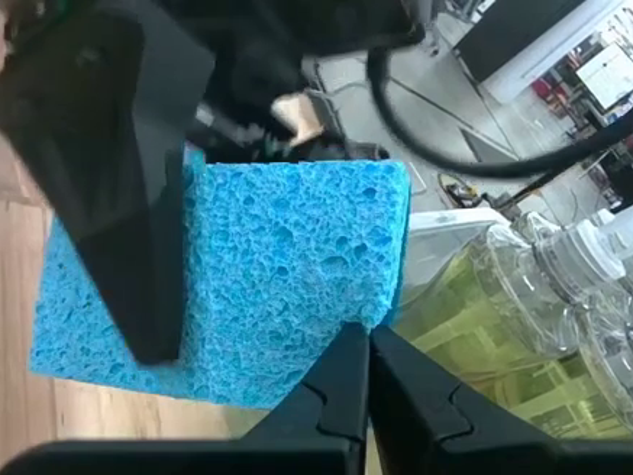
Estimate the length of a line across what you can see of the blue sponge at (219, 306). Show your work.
Physical size: about 5.9 cm
Opposite edges: (218, 401), (221, 165)
Size in pixels = sqrt((221 - 218)^2 + (401 - 165)^2) = 236 px
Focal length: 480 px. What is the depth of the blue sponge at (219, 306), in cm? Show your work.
Distance from the camera = focal length * physical size / size in pixels = 480 * 5.9 / 236 = 12.0 cm
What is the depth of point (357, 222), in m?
0.11
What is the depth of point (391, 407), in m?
0.08
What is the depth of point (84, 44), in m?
0.12
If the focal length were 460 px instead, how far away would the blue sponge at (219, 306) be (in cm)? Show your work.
Distance from the camera = focal length * physical size / size in pixels = 460 * 5.9 / 236 = 11.5 cm
